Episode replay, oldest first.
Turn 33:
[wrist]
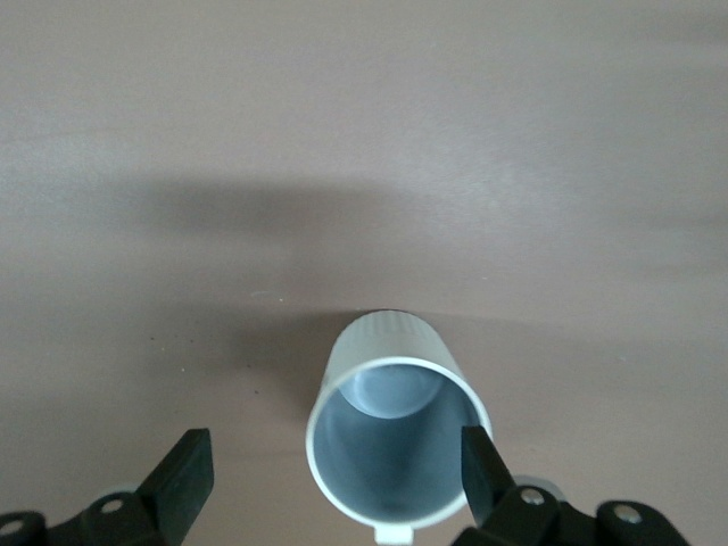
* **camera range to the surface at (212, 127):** 26.6 centimetres.
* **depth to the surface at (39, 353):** 29.2 centimetres.
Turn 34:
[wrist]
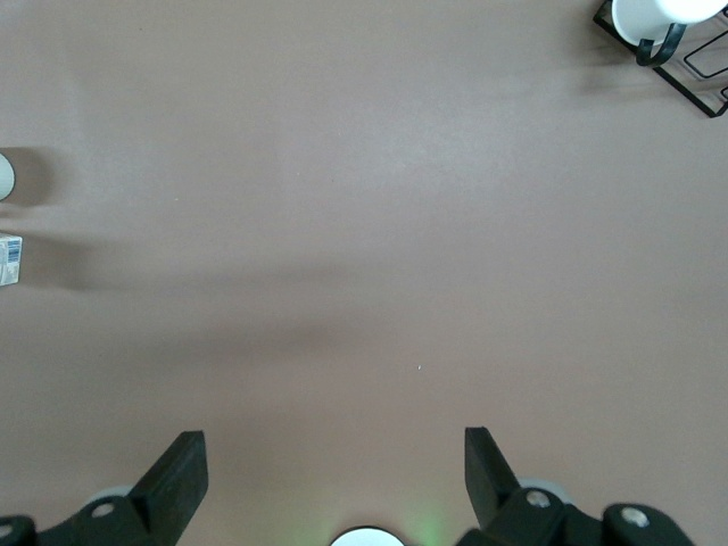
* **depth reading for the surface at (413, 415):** 70.4 centimetres.
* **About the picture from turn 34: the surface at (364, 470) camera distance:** 72.3 centimetres.
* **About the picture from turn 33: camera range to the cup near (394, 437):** 27.0 centimetres.
